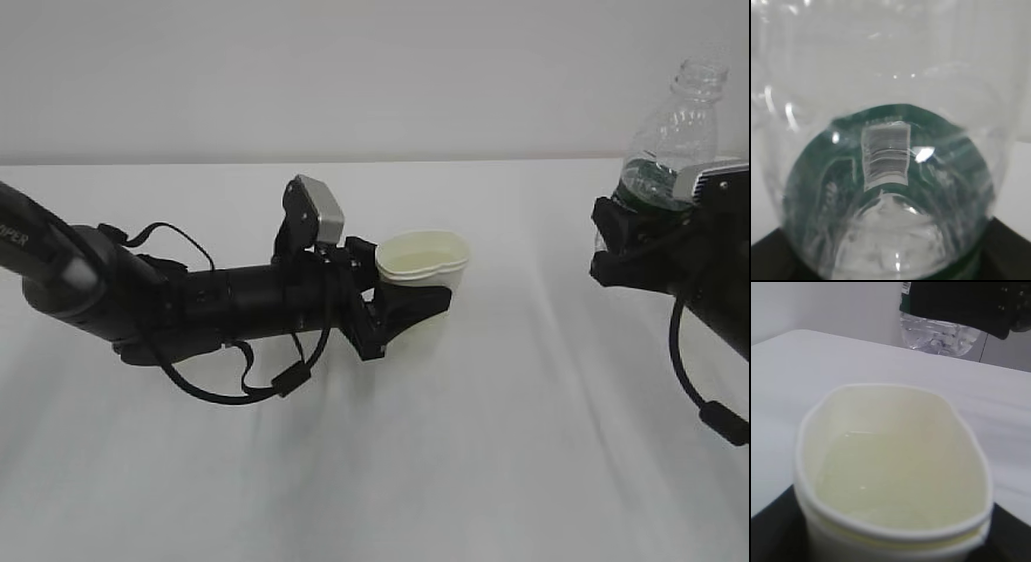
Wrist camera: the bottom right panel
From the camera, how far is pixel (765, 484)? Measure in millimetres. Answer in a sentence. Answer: The depth of pixel (765, 484) is 237mm.
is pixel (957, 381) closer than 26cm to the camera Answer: Nope
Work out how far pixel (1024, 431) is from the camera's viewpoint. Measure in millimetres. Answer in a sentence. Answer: The camera is separated from pixel (1024, 431) by 363mm.
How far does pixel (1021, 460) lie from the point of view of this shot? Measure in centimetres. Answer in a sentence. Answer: The estimated depth of pixel (1021, 460) from the camera is 31.2cm.
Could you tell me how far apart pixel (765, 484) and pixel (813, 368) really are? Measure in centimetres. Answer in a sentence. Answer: Pixel (765, 484) and pixel (813, 368) sit about 24.9cm from each other.
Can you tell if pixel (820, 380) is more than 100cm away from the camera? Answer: Nope
